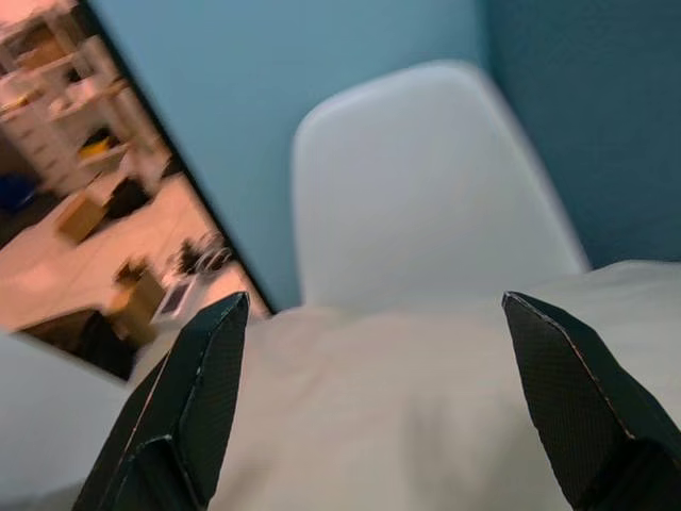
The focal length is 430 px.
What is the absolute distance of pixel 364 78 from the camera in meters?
0.517

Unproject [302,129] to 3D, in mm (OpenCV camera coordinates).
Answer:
(-47, -153, 542)

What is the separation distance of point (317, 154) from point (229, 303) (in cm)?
46.4

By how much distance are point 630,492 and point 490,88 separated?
48.5 centimetres

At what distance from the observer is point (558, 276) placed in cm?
49.4

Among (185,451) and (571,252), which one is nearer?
(185,451)

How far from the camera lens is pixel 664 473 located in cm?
6.4

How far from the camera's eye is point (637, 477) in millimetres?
68

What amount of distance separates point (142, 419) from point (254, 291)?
0.630 metres

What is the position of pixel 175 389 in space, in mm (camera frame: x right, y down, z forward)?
(-28, 24, 74)

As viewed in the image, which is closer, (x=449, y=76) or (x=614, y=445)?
(x=614, y=445)

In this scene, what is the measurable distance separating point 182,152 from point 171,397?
567mm

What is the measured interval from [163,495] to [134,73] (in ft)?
1.845

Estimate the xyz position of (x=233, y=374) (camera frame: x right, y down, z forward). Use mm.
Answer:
(-23, 27, 94)

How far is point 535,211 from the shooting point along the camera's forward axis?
1.616 feet

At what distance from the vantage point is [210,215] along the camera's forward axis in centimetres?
62.5

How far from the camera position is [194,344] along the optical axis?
0.270 ft

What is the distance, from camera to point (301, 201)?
1.872ft

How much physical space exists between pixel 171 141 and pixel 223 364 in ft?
1.810

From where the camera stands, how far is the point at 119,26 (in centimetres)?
50.9

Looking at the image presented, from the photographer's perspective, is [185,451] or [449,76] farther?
[449,76]
